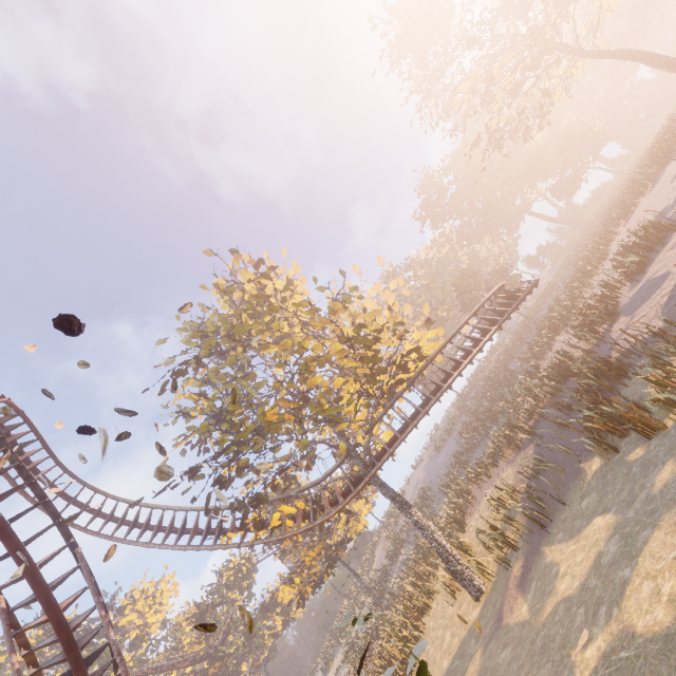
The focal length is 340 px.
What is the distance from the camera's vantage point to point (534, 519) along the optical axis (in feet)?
40.5

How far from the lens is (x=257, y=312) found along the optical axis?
2002cm

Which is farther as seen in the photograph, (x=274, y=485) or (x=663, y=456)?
(x=274, y=485)

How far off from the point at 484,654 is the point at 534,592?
2.90 metres

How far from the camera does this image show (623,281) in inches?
750

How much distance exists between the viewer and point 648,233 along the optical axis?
1681 centimetres

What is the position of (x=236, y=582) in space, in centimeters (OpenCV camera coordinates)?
(-1460, 3502, 4841)

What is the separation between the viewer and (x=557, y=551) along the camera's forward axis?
10352 mm

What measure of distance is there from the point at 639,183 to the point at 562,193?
118ft

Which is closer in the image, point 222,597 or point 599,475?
point 599,475

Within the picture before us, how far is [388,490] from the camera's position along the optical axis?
16859mm

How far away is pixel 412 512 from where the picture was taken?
16.0 metres

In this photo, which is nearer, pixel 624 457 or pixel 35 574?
pixel 624 457

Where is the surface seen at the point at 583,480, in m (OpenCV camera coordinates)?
(8.40, 4.86, 11.56)

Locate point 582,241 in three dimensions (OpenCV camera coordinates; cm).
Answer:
(3253, -1286, 4497)

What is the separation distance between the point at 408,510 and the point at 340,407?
6.62 metres

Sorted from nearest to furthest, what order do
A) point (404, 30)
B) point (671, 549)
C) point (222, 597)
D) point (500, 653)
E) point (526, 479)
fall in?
point (671, 549)
point (500, 653)
point (526, 479)
point (404, 30)
point (222, 597)

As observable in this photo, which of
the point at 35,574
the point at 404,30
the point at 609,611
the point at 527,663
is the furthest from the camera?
the point at 404,30

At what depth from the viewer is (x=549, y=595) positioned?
353 inches

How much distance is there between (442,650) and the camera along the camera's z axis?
48.0 ft

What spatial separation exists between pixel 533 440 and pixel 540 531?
22.9ft

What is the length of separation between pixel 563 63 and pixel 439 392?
7984 cm

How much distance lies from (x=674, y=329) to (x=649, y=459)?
5.37 m
